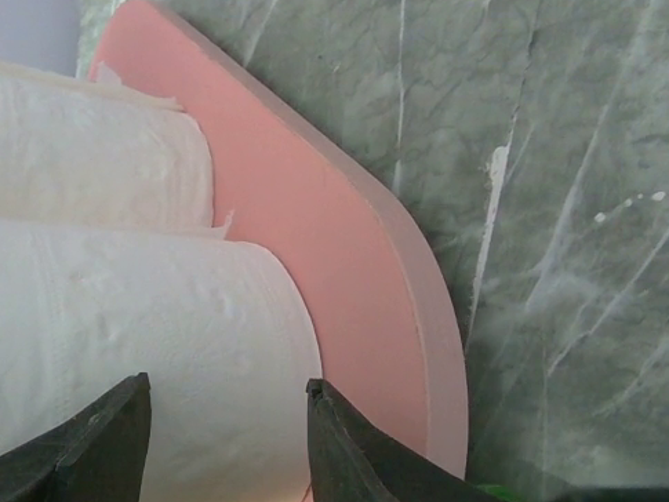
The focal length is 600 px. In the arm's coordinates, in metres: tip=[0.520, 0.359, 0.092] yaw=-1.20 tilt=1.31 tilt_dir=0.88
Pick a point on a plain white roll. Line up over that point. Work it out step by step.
Plain white roll: at (93, 305)
Spot straight below the gripper: (371, 388)
Error right in the picture ≈ -0.026 m
Error up in the picture ≈ 0.022 m
Picture right, in the arm's axes = (cos(yaw), sin(yaw)) = (cos(-1.20), sin(-1.20)) = (0.362, -0.932)
Picture up, in the arm's axes = (-sin(yaw), cos(yaw)) = (0.932, 0.362)
Move = error right × picture right + error up × picture up = -0.026 × (0.362, -0.932) + 0.022 × (0.932, 0.362) = (0.011, 0.032) m
Target = tip + move = (0.520, 0.359) + (0.011, 0.032) = (0.531, 0.391) m
Length of the move = √(0.011² + 0.032²) = 0.034 m
Already lined up (within 0.02 m)? 0.034 ≥ 0.02, so no
